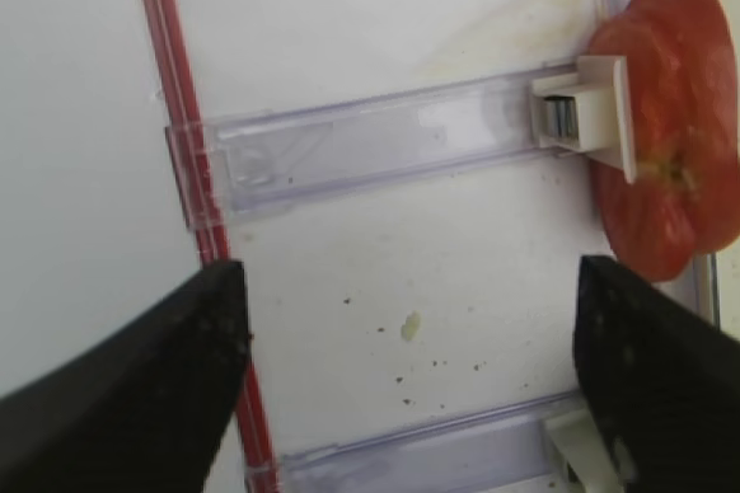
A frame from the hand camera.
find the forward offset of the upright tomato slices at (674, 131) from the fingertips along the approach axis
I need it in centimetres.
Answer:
7.7
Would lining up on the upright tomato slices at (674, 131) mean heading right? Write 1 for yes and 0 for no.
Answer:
1
